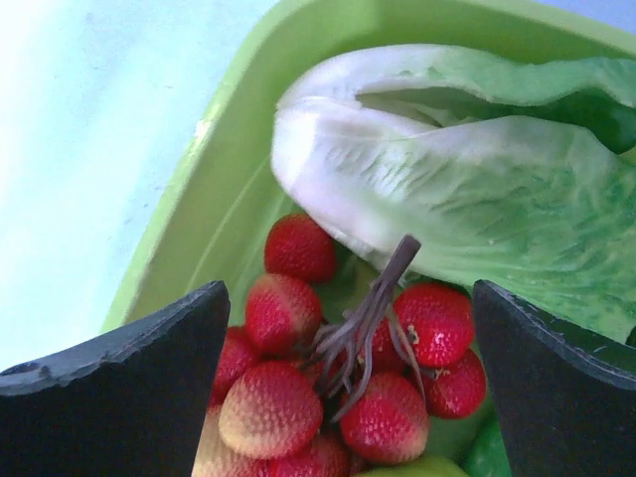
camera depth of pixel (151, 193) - 10.4 inches
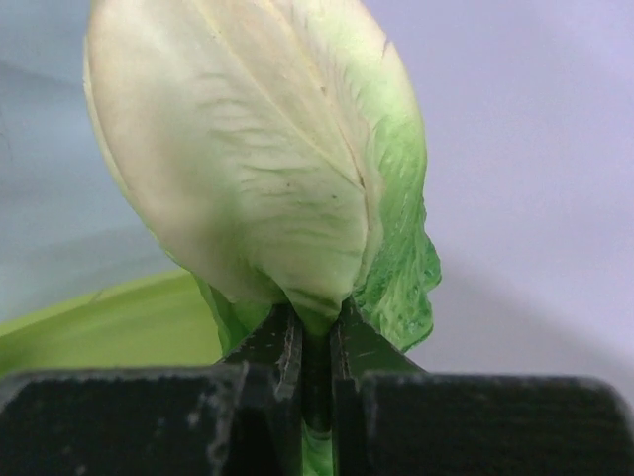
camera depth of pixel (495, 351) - 22.5 inches
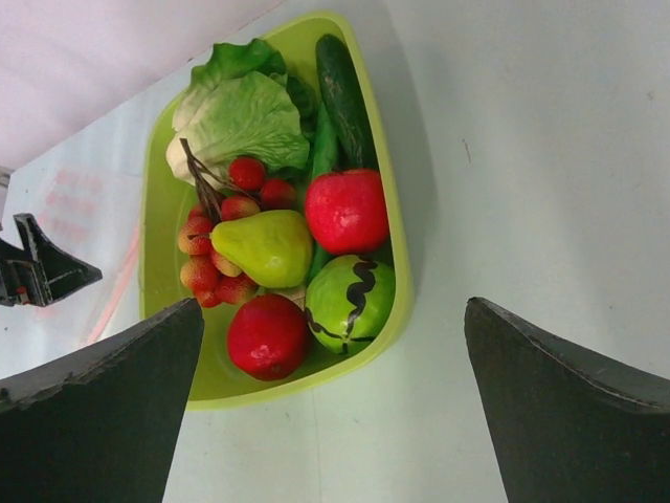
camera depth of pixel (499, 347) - 4.6 inches
